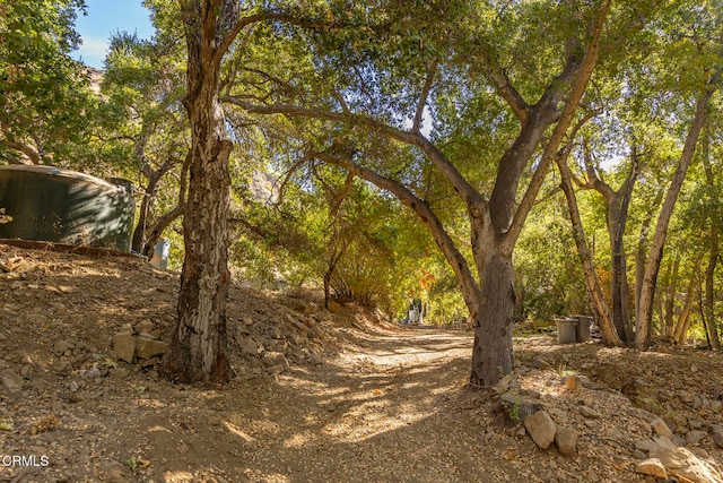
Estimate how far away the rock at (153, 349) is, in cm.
482.0
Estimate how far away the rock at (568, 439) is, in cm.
382.8
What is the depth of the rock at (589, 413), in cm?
443.4
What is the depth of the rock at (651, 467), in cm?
359.2
